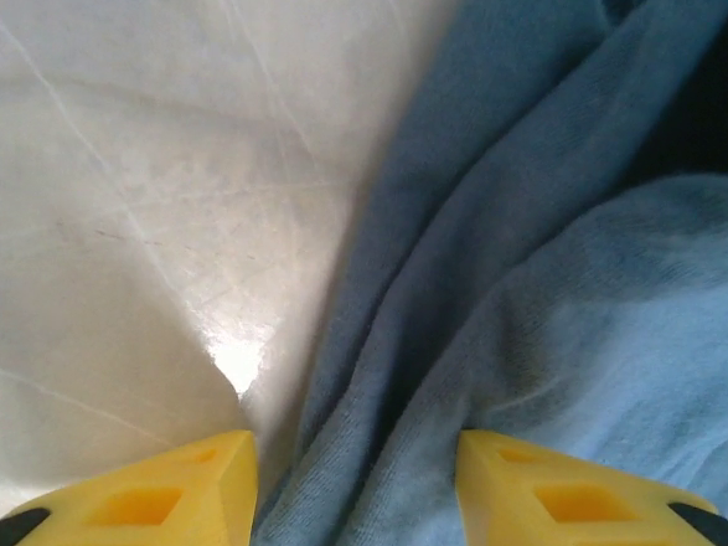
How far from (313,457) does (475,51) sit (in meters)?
0.073

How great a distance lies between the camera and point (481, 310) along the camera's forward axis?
0.082m

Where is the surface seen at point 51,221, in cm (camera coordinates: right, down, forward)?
(-4.0, -0.7, 6.1)

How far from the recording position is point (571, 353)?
0.083 metres

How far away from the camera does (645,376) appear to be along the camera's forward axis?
0.330 feet

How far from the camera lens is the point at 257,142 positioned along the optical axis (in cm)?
6.9

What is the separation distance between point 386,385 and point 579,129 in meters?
0.053

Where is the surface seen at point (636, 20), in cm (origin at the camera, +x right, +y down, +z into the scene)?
(4.1, -3.8, 7.4)

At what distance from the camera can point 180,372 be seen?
82 millimetres

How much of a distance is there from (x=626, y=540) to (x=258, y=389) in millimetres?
62

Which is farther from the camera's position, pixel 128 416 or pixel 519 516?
pixel 128 416

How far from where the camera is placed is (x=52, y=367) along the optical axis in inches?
2.80

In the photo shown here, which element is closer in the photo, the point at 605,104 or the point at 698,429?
the point at 605,104

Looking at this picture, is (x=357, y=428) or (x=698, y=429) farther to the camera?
(x=698, y=429)

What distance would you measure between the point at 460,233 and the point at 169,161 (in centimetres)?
4.6

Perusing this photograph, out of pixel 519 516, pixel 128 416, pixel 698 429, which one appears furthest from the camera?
pixel 698 429

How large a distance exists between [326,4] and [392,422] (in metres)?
0.069

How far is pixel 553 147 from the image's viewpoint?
78 mm

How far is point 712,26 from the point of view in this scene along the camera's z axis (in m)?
0.074

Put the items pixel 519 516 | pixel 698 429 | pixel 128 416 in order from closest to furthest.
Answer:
pixel 519 516
pixel 128 416
pixel 698 429

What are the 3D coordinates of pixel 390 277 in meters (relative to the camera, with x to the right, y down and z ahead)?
(0.004, 0.001, 0.084)

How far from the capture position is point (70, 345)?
2.78 inches

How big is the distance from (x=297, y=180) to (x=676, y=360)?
0.281 feet
